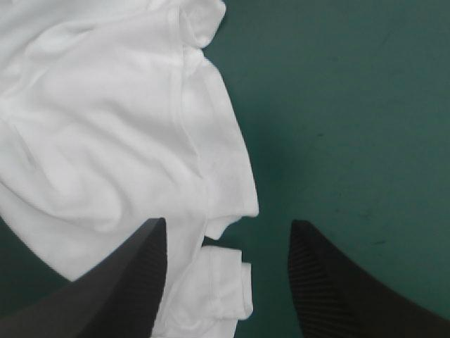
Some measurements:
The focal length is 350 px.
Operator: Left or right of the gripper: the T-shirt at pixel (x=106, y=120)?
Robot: left
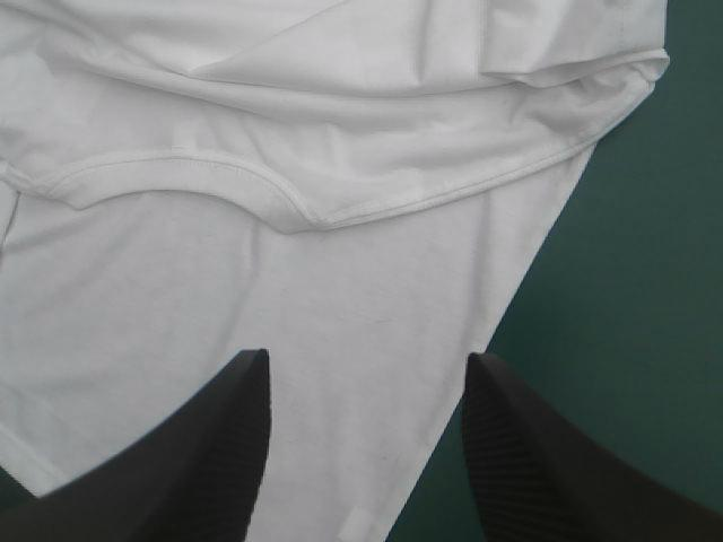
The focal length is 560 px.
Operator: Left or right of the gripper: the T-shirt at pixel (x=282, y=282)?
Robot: left
